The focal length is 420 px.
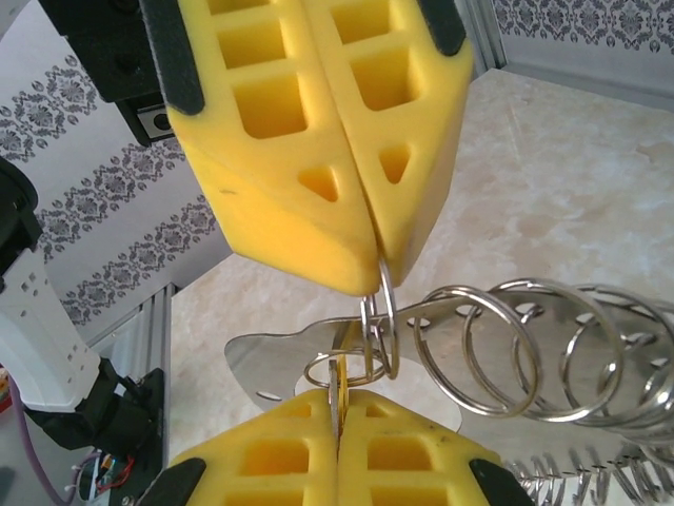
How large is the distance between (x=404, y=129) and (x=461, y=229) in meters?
0.461

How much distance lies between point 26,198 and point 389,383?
34.9cm

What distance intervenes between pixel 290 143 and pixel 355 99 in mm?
13

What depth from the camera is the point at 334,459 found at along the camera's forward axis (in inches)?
2.53

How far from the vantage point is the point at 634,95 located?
1.671 feet

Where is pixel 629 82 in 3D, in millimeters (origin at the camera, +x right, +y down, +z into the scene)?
(378, -226, 530)

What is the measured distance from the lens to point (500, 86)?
668 mm

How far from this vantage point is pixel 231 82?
2.55 inches

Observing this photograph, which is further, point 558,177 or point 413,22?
point 558,177

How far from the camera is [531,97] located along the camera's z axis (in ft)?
1.994

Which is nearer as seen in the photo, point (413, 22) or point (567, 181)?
point (413, 22)

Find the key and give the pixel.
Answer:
(337, 377)

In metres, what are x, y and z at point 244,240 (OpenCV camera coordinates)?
(-0.017, -0.003, 0.078)

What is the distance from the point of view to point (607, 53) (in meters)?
0.538

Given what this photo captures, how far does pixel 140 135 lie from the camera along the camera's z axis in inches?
5.10

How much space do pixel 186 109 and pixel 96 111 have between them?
67.4 cm

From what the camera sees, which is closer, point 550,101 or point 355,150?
point 355,150

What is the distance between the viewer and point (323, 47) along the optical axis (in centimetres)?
6.7
